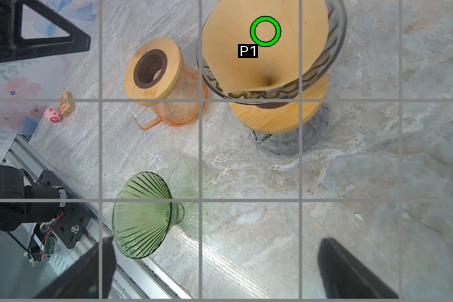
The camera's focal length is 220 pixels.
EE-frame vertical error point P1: up: 7 cm
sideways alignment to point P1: right: 5 cm
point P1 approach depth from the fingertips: 15 cm
